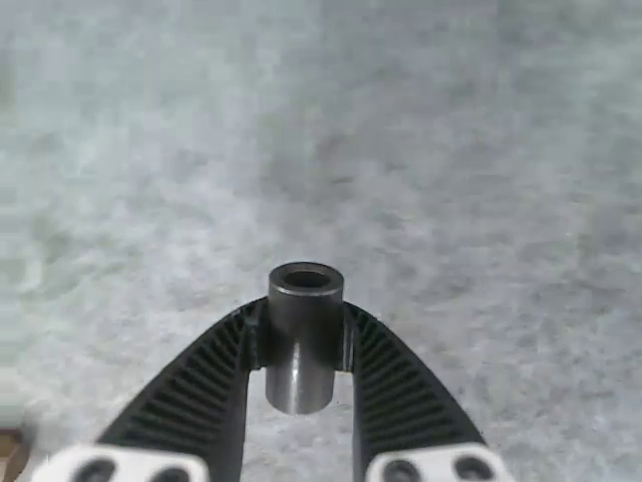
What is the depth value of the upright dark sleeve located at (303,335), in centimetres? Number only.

11.1

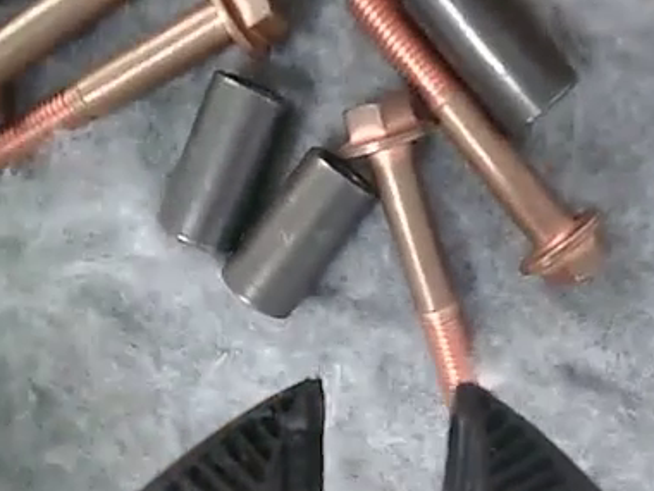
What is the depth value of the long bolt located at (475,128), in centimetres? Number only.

15.7

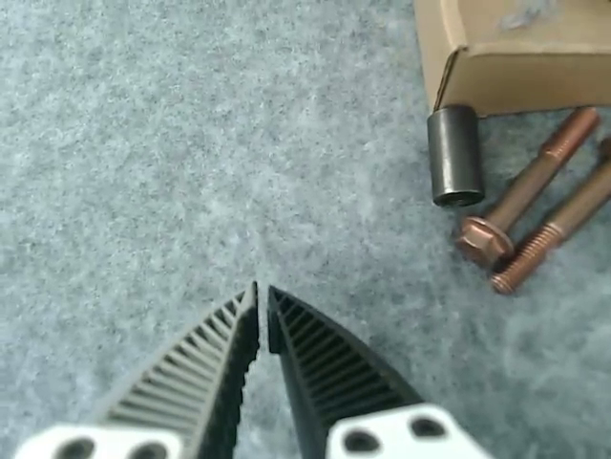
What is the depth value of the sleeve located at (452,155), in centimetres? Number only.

15.4

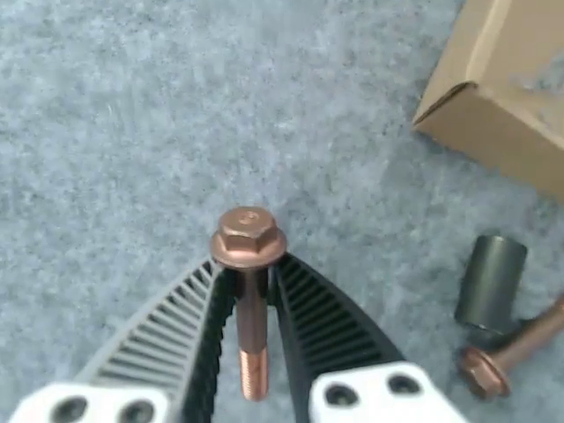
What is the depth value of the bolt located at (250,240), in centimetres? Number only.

10.8

